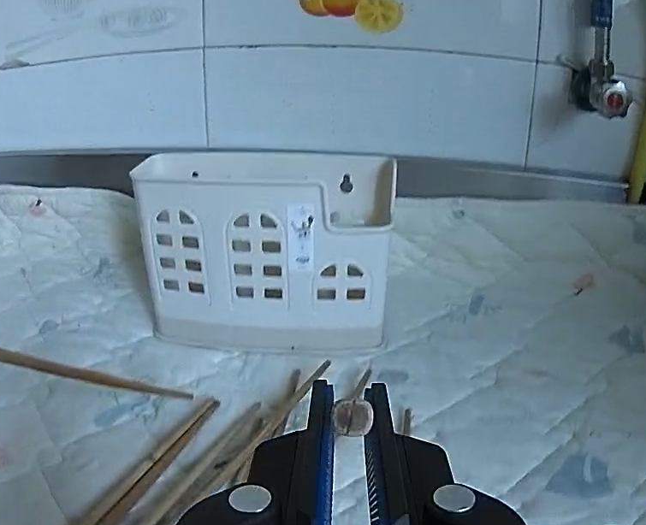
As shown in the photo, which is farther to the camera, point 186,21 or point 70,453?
point 186,21

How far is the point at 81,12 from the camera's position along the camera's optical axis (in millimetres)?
492

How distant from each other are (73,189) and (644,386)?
0.605 metres

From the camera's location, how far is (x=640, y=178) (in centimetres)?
46.2

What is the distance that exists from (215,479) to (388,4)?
42.4 centimetres

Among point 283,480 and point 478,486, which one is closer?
point 283,480

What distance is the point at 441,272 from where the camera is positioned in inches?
20.17

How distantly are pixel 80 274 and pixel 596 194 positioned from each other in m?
0.539

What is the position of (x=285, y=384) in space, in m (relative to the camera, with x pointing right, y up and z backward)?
(-0.028, -0.089, -0.378)

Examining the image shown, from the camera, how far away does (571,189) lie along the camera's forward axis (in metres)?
0.474

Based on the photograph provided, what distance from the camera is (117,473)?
0.964 feet

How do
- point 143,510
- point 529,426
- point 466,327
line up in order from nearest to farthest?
point 143,510 → point 529,426 → point 466,327

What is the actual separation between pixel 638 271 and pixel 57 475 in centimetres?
55.6

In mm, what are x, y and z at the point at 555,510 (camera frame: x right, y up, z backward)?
(136, -146, -263)

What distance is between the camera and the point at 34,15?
1.638 ft

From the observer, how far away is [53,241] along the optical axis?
22.34 inches

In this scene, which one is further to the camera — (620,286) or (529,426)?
(620,286)

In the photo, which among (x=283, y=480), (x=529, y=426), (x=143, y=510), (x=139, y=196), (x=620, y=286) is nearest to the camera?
(x=283, y=480)

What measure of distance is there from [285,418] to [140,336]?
0.525 feet

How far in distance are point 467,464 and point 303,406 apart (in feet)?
0.390

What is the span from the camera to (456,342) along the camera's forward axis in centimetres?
42.4

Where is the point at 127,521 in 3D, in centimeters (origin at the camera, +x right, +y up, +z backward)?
(-11.4, -14.8, -26.2)

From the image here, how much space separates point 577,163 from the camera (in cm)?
48.9
